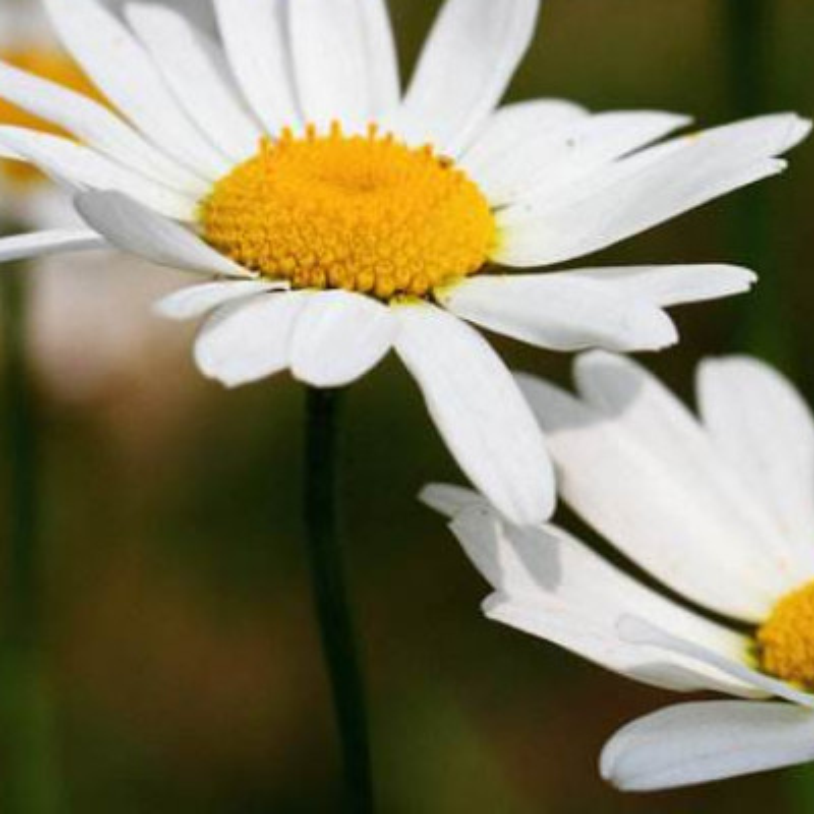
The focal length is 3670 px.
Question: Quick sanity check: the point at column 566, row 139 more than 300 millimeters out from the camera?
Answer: nope

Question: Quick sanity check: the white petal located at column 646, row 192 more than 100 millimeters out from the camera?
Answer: yep

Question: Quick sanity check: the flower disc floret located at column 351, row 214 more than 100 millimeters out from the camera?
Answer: yep

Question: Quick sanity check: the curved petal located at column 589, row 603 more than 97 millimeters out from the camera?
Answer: yep

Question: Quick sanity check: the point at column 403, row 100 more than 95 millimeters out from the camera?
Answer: yep

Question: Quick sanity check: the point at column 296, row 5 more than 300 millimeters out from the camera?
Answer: nope

